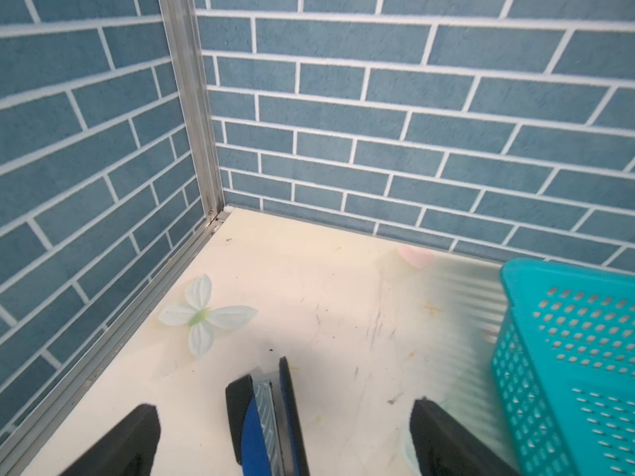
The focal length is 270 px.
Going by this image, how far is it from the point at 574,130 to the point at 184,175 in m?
0.526

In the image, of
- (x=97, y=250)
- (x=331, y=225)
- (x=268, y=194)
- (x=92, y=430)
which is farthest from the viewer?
(x=268, y=194)

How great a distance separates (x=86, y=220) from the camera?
0.911ft

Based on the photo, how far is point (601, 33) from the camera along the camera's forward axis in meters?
0.305

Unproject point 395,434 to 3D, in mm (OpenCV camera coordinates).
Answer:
(69, 167, 243)

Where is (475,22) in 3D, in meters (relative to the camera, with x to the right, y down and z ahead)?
(0.162, -0.212, 0.318)

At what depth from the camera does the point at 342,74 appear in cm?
37.0

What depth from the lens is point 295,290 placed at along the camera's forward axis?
0.355m

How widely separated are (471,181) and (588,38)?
15.6cm

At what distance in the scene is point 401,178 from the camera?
1.410 feet

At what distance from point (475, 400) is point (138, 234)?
45.0 cm

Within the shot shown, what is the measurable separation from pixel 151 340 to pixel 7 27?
11.30 inches

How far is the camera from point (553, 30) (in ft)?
1.017

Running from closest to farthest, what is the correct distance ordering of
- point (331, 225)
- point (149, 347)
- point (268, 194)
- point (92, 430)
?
point (92, 430) < point (149, 347) < point (331, 225) < point (268, 194)

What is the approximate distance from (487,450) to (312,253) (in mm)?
344

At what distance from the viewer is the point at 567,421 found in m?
0.166

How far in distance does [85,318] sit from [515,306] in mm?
451

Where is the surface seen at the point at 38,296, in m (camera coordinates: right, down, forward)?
(-0.290, 0.056, 0.239)

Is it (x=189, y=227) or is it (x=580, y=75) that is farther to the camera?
(x=189, y=227)

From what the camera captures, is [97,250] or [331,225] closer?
[97,250]

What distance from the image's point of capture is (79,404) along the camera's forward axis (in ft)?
0.721

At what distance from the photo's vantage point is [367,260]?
0.410m

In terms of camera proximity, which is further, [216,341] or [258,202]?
[258,202]
